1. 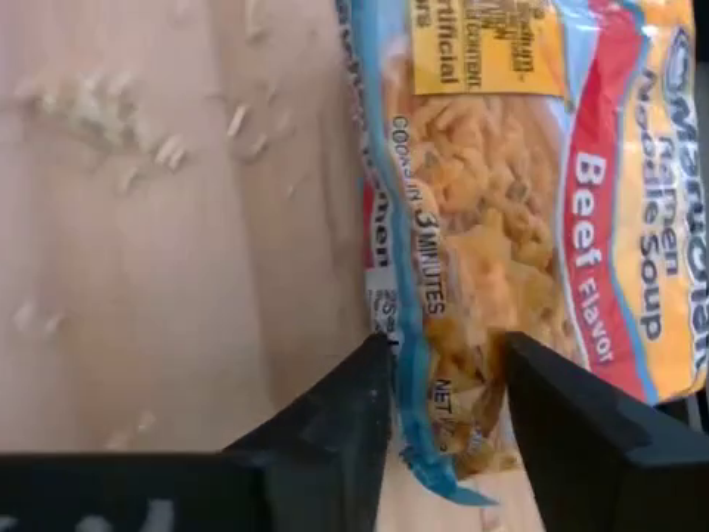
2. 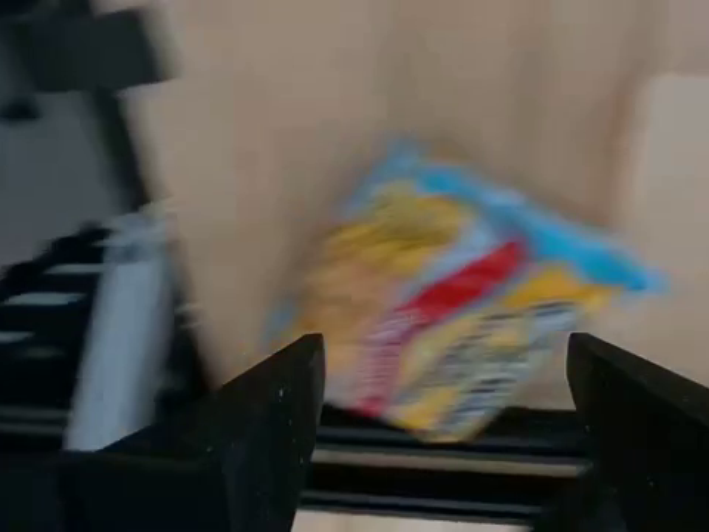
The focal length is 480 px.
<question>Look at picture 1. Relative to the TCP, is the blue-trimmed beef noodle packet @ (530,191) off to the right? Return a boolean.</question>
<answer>True</answer>
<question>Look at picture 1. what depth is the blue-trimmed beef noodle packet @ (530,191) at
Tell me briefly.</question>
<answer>It's 10.3 cm away.</answer>
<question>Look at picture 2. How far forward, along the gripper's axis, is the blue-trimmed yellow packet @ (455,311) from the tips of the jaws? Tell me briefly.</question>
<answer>Looks like 6.3 cm.</answer>
